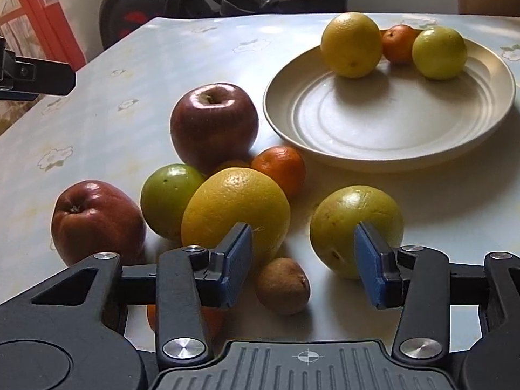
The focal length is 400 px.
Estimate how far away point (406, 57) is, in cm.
35.1
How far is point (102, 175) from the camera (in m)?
0.32
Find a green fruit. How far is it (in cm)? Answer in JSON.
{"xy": [170, 199], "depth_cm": 22.4}
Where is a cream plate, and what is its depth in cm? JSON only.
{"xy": [392, 126], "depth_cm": 29.4}
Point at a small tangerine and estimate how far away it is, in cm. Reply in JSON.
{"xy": [398, 42], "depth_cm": 34.7}
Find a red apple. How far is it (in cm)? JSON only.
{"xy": [213, 126], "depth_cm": 26.0}
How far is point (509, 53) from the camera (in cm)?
36.1
